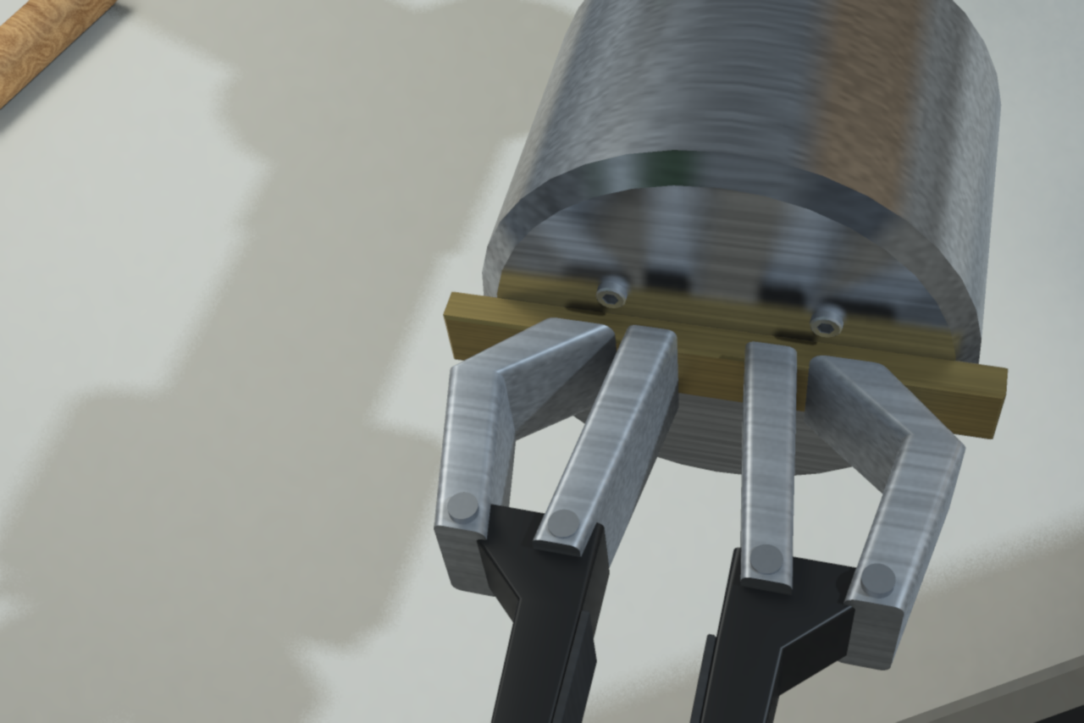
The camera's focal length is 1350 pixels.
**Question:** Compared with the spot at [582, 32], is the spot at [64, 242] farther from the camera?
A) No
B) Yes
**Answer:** B) Yes

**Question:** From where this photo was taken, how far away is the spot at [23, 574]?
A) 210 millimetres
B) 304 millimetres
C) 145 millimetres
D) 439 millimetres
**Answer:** D) 439 millimetres

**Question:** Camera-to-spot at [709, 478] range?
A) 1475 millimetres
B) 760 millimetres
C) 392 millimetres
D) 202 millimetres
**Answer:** C) 392 millimetres

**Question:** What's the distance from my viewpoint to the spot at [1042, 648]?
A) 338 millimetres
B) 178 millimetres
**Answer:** A) 338 millimetres

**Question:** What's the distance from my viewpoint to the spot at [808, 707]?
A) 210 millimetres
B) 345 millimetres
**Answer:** B) 345 millimetres

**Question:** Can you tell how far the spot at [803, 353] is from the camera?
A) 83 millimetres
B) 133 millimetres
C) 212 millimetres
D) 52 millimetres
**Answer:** C) 212 millimetres

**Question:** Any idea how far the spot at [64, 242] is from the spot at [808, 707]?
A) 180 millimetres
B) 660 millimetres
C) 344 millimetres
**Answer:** C) 344 millimetres

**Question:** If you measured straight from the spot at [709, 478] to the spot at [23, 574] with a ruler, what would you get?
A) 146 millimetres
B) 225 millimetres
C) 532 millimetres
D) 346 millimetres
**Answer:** B) 225 millimetres

